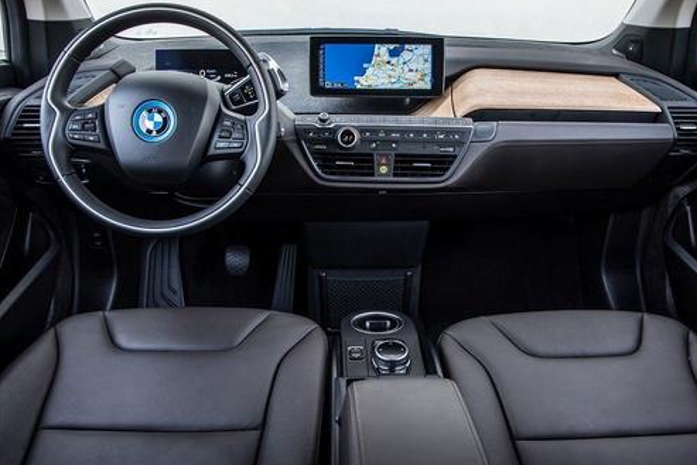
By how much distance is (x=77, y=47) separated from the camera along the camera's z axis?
1.36 metres

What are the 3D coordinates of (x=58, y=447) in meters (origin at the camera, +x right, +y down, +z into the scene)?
(-0.48, 0.35, 1.09)

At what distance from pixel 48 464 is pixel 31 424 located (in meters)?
0.10

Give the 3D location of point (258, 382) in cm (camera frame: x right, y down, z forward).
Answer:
(-17, 28, 123)

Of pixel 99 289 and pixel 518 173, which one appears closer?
pixel 518 173

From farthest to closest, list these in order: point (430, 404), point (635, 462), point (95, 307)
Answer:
point (95, 307)
point (635, 462)
point (430, 404)

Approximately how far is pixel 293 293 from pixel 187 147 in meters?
0.92

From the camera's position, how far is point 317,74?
176cm

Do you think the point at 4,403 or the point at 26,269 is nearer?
the point at 4,403

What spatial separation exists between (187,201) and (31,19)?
766mm

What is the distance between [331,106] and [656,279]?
45.4 inches

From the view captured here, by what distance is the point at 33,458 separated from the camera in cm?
107

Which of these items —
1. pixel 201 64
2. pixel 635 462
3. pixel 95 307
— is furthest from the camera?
pixel 95 307

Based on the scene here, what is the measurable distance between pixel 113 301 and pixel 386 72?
3.72 feet

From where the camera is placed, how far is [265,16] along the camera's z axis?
2.11 metres

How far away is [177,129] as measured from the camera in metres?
1.33

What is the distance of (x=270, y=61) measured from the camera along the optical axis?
1467 millimetres

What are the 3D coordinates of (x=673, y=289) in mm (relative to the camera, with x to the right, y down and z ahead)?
(969, 168, 1911)

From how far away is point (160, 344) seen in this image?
52.2 inches

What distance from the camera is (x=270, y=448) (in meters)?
1.08

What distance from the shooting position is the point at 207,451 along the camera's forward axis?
1080 millimetres

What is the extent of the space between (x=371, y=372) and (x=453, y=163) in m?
0.58

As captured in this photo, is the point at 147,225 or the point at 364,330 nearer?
the point at 147,225
